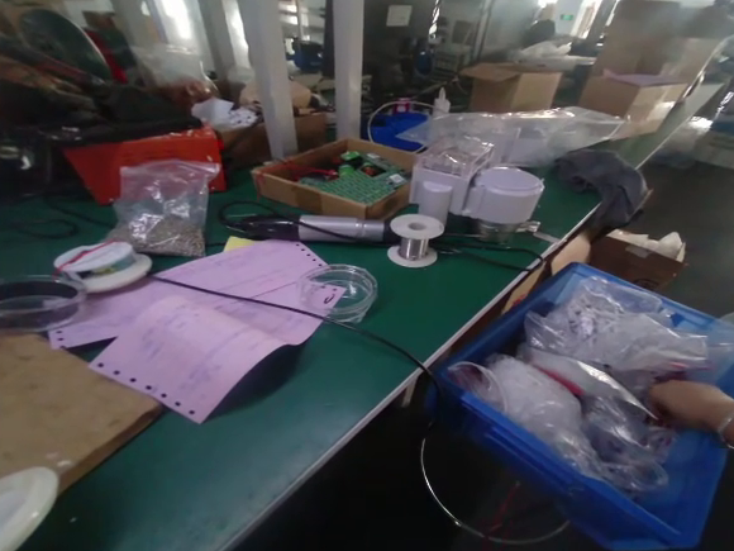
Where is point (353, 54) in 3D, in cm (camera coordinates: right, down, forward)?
(-1.9, -44.2, 58.5)

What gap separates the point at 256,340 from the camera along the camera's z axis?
0.301 m

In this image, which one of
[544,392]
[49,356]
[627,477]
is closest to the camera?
[49,356]

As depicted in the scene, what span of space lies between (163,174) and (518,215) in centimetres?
44.9

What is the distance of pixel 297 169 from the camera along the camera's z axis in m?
0.589

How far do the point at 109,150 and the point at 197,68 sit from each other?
0.358m

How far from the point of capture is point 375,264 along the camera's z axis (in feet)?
1.500

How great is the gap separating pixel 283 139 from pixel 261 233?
239 mm

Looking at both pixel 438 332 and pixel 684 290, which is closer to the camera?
pixel 438 332

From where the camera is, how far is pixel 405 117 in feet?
2.532

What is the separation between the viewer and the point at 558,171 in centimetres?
65.1

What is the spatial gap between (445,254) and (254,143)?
1.346 feet

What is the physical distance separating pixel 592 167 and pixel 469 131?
21.6cm

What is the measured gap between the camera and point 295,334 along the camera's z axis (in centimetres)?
36.4

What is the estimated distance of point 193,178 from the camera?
0.509 m

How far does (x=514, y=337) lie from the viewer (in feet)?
1.928

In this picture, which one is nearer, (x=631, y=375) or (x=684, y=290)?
(x=631, y=375)

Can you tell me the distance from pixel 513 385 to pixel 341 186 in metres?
0.422

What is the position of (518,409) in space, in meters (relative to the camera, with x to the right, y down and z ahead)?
(0.180, 0.209, 0.457)

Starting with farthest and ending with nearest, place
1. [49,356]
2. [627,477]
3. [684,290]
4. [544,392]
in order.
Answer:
1. [684,290]
2. [544,392]
3. [627,477]
4. [49,356]

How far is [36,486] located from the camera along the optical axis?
22.7cm

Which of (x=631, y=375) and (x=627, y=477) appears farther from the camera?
(x=631, y=375)

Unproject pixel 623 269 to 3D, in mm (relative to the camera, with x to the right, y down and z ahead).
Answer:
(1011, -28, 1450)
